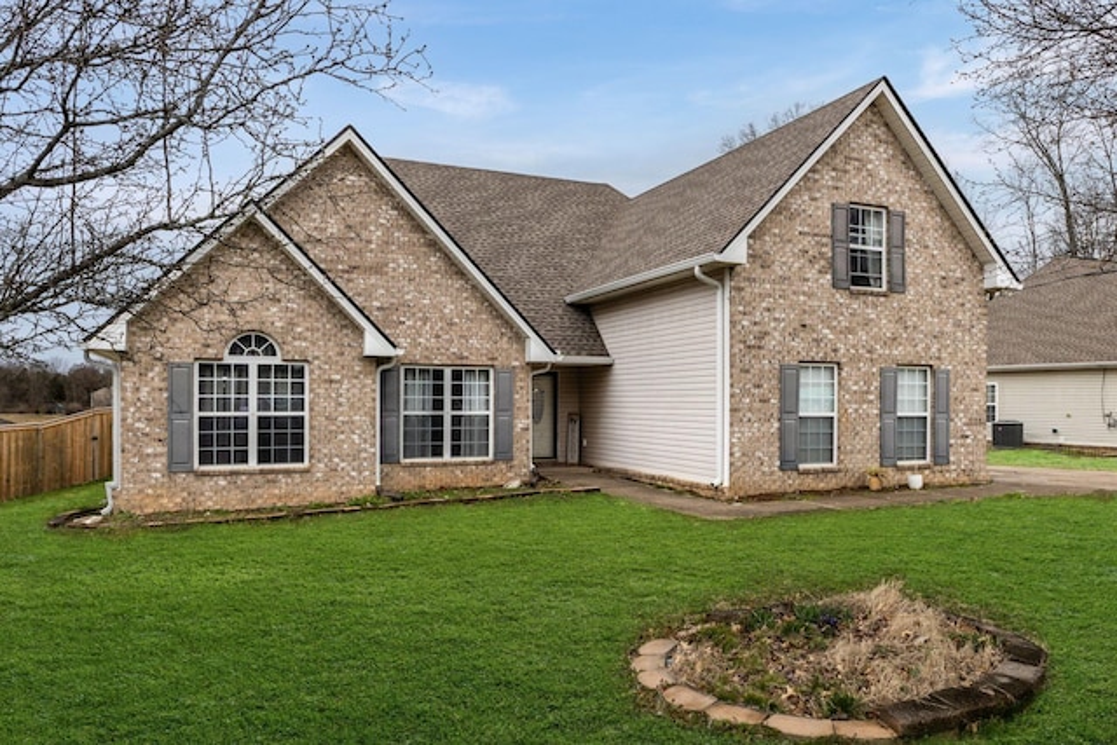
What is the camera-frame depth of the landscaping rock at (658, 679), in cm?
523.2
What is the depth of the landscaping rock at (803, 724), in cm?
453.9
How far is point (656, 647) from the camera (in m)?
5.852
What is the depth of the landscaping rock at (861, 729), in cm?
449.2
